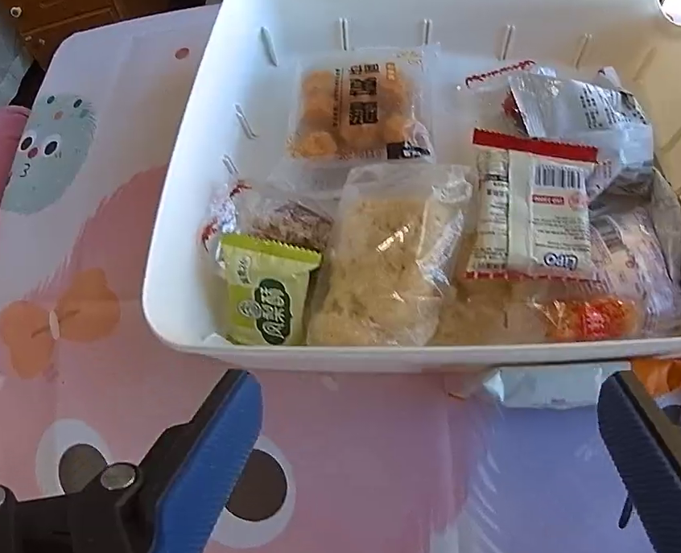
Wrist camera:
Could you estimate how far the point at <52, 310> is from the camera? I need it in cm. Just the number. 30.1
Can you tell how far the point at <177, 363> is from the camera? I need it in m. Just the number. 0.281
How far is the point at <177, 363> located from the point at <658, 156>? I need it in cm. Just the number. 35.3
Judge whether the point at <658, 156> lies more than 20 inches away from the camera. Nope
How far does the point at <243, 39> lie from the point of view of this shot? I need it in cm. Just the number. 29.1
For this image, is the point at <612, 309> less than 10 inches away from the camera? Yep
